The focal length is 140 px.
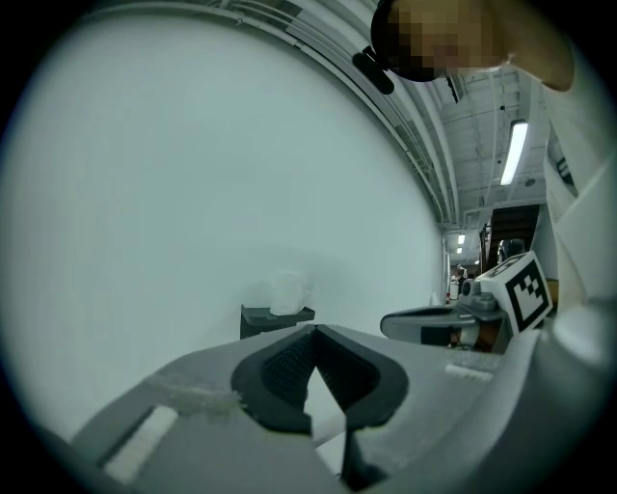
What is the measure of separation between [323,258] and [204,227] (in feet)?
1.17

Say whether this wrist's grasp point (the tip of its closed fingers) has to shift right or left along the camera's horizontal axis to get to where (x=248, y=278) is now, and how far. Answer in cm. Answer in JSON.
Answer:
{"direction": "left", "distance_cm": 15.8}

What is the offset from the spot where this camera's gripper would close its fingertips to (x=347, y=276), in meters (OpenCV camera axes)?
(0.142, 0.056, 0.450)

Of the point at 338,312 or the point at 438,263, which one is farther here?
the point at 438,263

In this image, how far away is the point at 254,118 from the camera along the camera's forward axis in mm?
359

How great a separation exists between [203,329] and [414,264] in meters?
1.47

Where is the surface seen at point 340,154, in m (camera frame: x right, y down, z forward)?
(0.143, -0.431, 0.593)

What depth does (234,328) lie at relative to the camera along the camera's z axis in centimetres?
30.7

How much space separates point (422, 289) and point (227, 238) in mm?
1893

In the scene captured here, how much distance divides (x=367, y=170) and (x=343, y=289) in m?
0.66

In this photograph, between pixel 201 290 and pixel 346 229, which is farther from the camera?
pixel 346 229

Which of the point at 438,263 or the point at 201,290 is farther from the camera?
the point at 438,263

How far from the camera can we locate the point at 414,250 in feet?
3.83

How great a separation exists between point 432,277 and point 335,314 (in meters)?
2.21

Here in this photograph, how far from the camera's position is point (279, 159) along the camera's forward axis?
1.333ft

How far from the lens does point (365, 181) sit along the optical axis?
70.1cm

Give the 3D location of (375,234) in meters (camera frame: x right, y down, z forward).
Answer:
(0.341, -0.072, 0.714)

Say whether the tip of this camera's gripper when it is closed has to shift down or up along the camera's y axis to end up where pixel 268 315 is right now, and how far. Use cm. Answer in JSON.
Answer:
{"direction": "down", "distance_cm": 9.1}

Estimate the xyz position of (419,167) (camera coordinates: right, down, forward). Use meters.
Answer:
(1.235, -0.914, 1.278)

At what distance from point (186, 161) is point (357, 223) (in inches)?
24.67

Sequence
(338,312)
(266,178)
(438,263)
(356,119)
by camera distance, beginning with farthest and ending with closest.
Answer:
(438,263)
(356,119)
(338,312)
(266,178)

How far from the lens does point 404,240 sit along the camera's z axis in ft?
3.28

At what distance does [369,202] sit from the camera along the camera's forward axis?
2.303ft

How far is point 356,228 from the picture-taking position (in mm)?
611

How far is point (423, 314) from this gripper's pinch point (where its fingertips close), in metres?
0.12

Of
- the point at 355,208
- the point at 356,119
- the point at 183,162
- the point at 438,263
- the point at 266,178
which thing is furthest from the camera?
the point at 438,263

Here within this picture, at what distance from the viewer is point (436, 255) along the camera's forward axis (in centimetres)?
217.0
